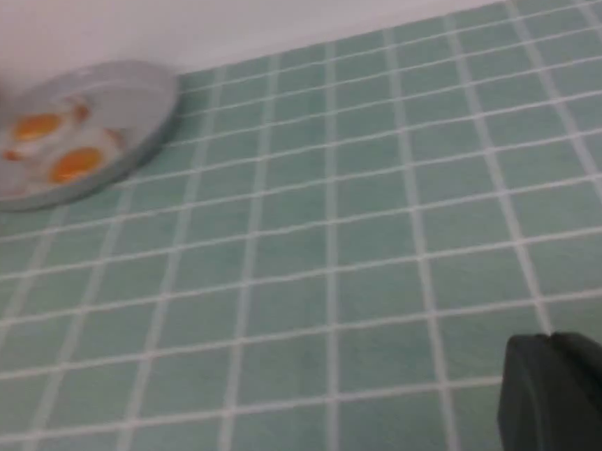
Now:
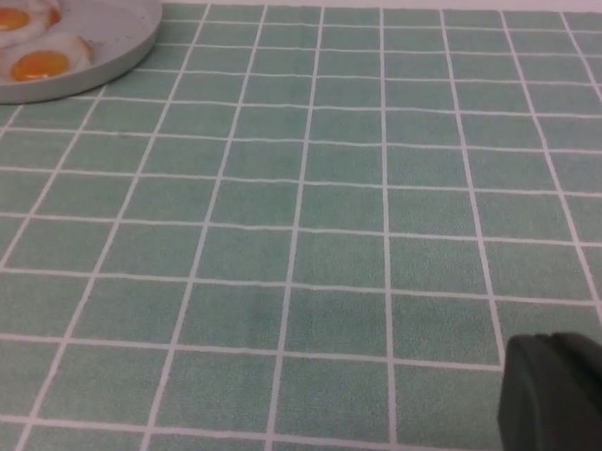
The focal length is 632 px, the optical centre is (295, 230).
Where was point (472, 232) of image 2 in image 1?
[508, 237]
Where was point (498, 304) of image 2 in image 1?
[546, 305]
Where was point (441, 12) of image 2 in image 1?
[447, 17]
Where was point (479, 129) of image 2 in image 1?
[502, 128]
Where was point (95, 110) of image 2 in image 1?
[130, 194]
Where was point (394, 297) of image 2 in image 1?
[439, 319]
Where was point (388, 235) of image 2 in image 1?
[423, 257]
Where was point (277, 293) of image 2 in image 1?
[321, 338]
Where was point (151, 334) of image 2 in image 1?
[208, 402]
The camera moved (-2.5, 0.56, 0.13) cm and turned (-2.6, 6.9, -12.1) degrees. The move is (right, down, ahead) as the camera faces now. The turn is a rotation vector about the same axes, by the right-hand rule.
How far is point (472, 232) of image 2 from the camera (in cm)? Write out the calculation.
Match in image 1: (508, 237)
Lens distortion: small
Corrected for the turn = (508, 237) rotated by (2.6, -6.9, 12.1) degrees = (424, 244)
Shift in x = 424 - 472 = -48 px
Pixels from centre = 424 - 295 = 129 px
Depth = (focal length * move right - pixels from centre * move ahead) / shift = (632 * (-2.5) - 129 * 0.13) / (-48) = (-1580 - 16.77) / (-48) = -1596.77 / (-48) = 33.3 cm
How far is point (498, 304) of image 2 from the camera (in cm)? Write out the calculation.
Match in image 1: (546, 305)
Lens distortion: small
Corrected for the turn = (546, 305) rotated by (2.6, -6.9, 12.1) degrees = (444, 315)
Shift in x = 444 - 498 = -54 px
Pixels from centre = 444 - 295 = 149 px
Depth = (focal length * move right - pixels from centre * move ahead) / shift = (632 * (-2.5) - 149 * 0.13) / (-54) = (-1580 - 19.37) / (-54) = -1599.37 / (-54) = 29.6 cm
